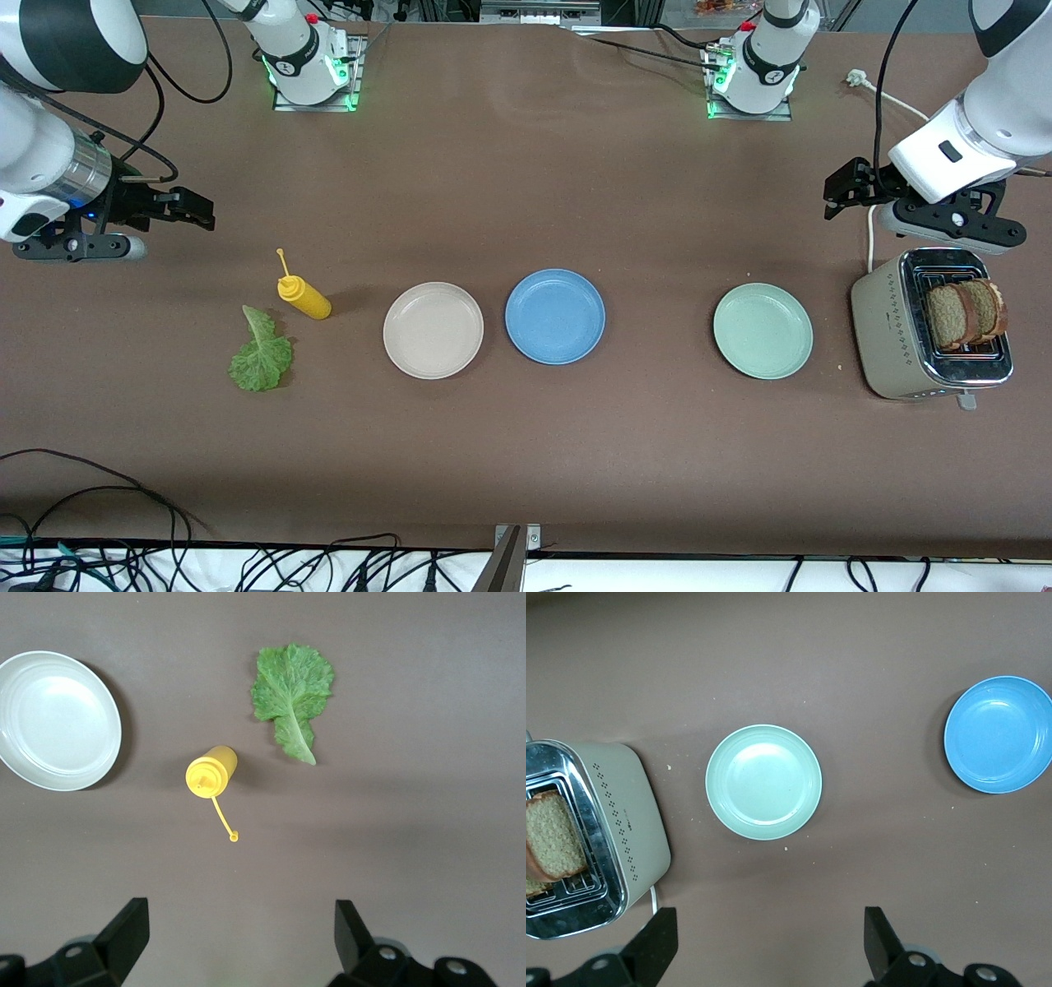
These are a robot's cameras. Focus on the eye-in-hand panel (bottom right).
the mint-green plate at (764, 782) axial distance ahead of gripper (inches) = 15.9
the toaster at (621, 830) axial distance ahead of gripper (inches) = 10.4
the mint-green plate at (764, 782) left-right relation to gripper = left
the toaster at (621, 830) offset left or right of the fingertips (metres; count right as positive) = -0.222
